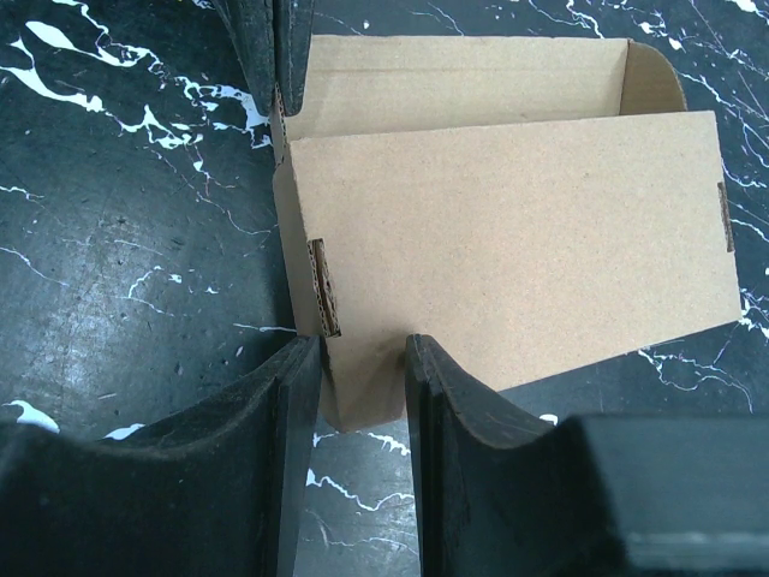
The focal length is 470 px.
**Question:** how far do the fingers have to go forward to get to the box at (511, 198)
**Answer:** 4.8 cm

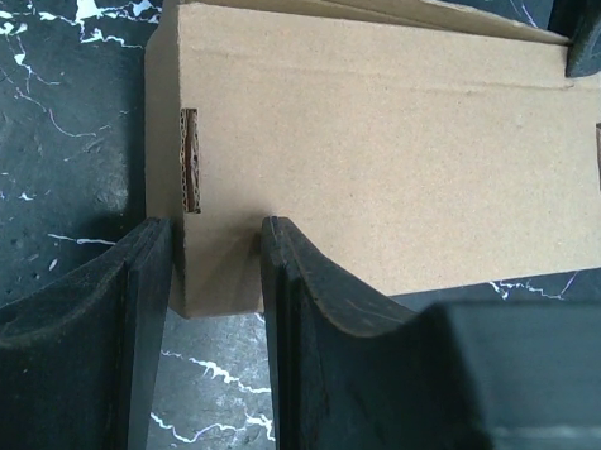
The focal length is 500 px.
**Question:** how far do the fingers have to go forward to get to the box at (414, 127)
**Answer:** 3.6 cm

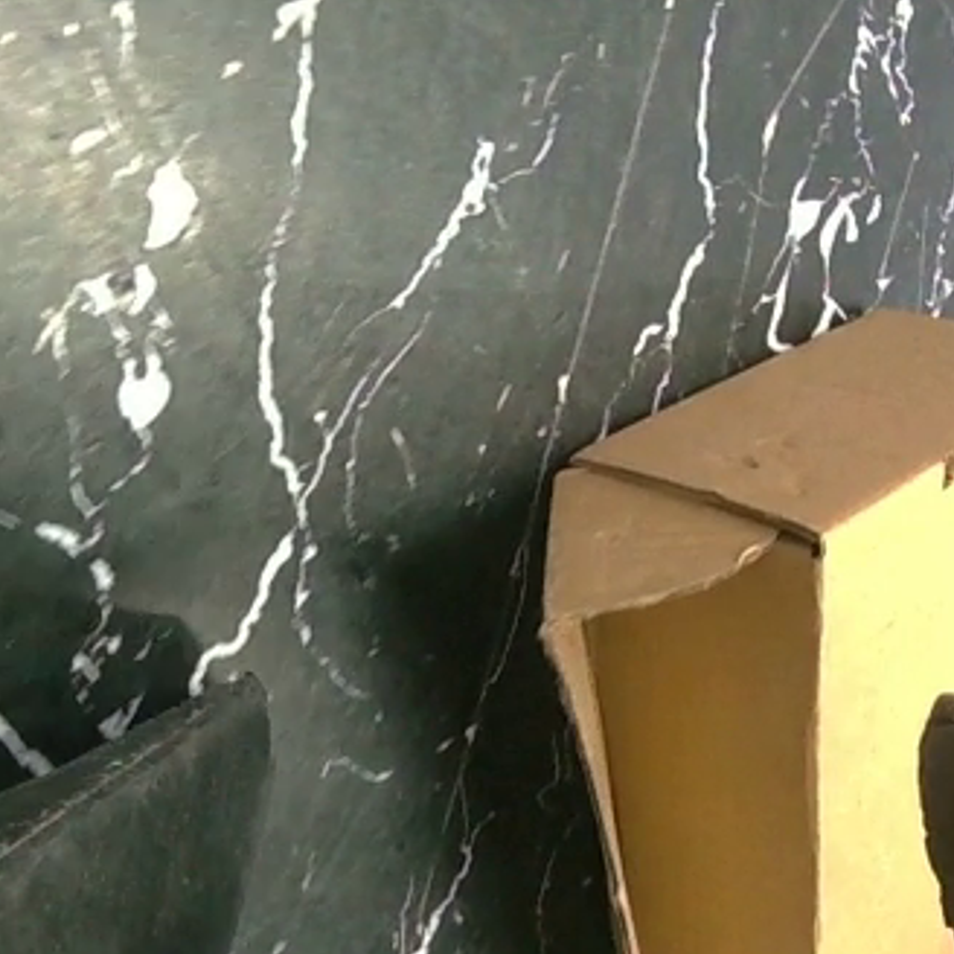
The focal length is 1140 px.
**Question:** how far do the fingers have to go forward to get to the box at (827, 545)
**Answer:** 2.1 cm

